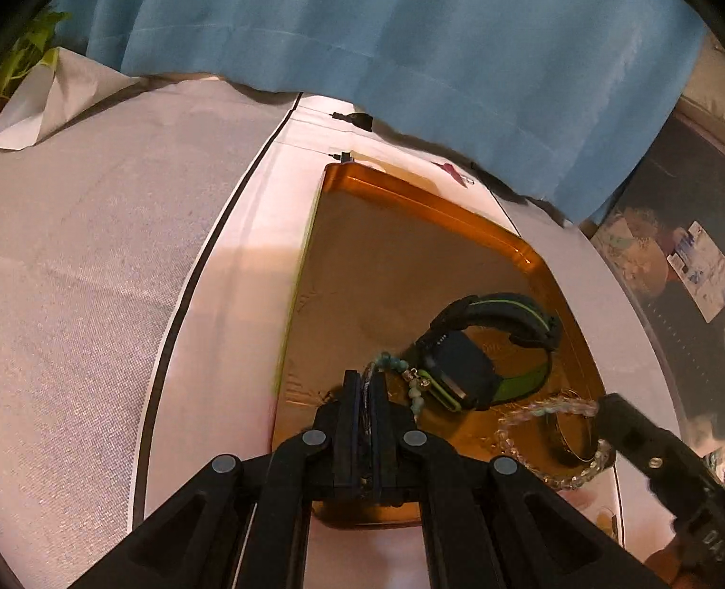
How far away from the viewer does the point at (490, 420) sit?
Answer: The camera is 5.6 inches from the point at (490, 420).
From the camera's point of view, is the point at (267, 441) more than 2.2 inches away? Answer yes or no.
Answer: yes
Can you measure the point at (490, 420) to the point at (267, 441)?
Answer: Somewhere around 4.7 inches.
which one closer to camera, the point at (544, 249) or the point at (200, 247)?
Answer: The point at (200, 247) is closer.
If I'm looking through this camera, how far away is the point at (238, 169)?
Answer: 8.4 inches from the camera.
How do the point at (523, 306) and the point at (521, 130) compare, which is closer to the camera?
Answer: Going with the point at (523, 306).
